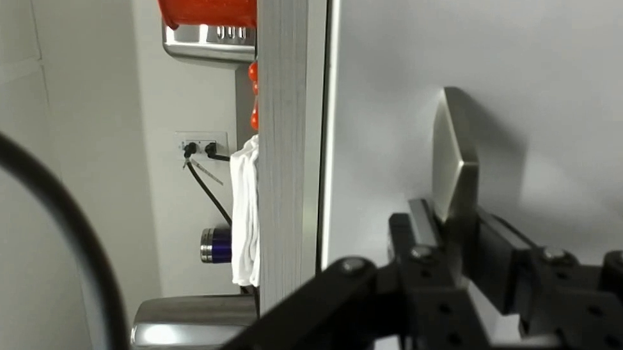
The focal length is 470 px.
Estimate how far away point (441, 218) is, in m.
0.15
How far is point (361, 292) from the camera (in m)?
0.11
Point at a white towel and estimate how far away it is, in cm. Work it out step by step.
Location: (244, 158)
Endpoints: (244, 144), (245, 285)
Apparent size = √((245 - 244)² + (285 - 144)²) = 141 px
Physical size ≈ 14.5 cm
Distance = focal length × physical size / apparent size = 470 × 14.5 / 141 = 48.3 cm
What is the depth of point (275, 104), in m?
0.17
